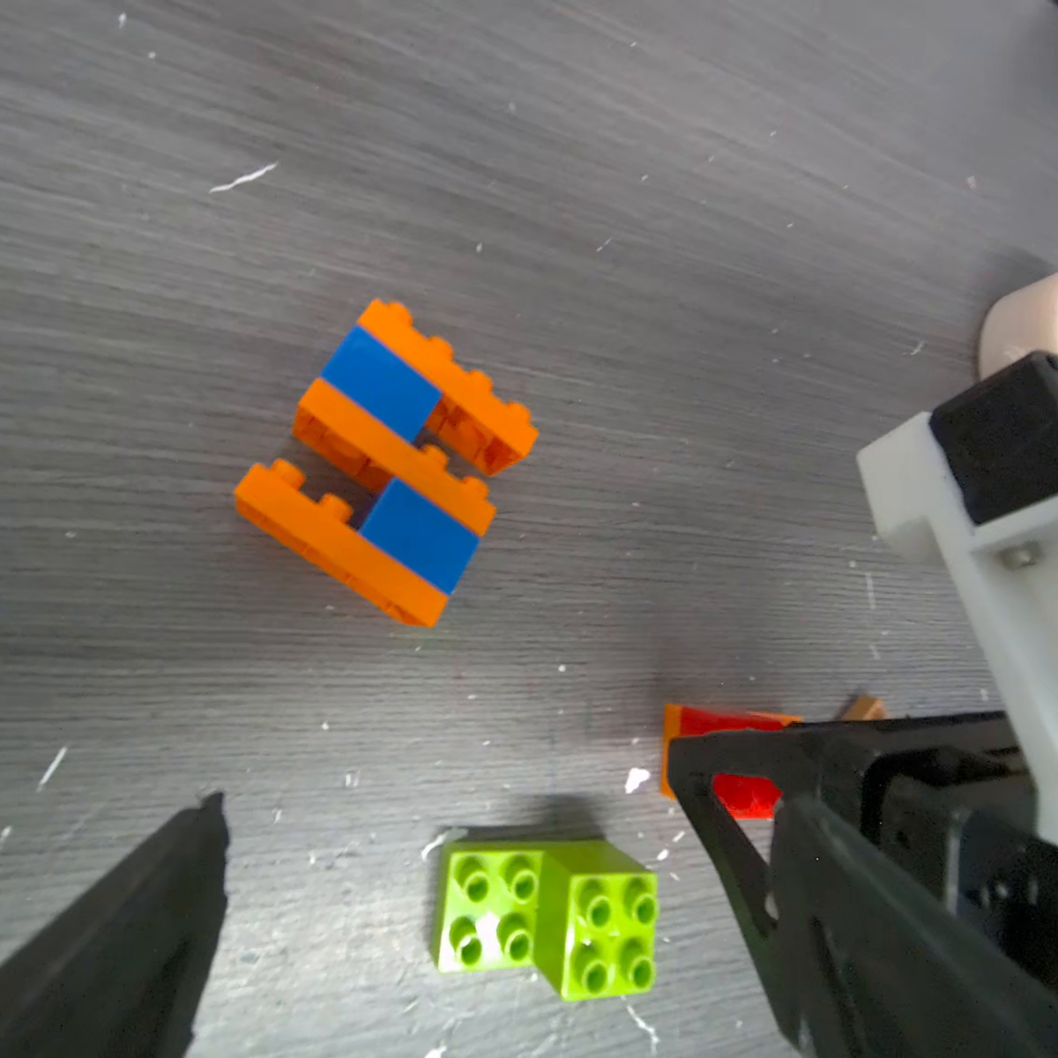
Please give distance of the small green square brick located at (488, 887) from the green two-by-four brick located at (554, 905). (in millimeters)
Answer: 21 mm.
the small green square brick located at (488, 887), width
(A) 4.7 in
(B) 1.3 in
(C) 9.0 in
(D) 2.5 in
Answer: B
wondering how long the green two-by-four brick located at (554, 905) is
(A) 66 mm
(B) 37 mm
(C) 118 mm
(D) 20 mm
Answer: A
